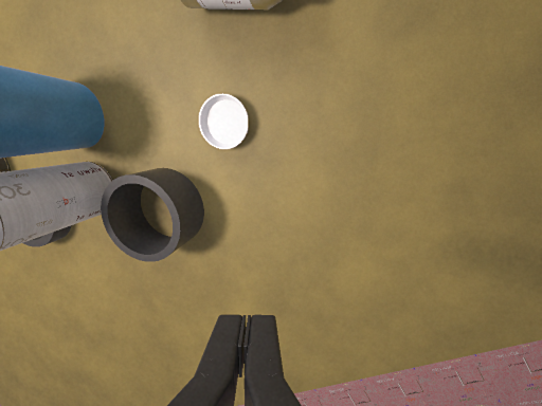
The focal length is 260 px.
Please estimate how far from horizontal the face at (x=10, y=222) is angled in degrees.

about 90°

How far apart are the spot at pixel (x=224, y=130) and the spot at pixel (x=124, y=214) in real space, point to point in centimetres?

about 14.8 centimetres

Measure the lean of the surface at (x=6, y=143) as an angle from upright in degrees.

about 2°

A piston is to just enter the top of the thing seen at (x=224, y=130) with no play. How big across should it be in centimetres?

about 4.9 centimetres

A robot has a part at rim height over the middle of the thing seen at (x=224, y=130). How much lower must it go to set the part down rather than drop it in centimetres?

about 0.9 centimetres

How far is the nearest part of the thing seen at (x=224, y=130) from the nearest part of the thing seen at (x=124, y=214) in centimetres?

about 5.2 centimetres

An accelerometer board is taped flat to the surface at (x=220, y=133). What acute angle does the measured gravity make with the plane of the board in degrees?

about 89°

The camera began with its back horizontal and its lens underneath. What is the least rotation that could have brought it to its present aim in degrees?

about 21°

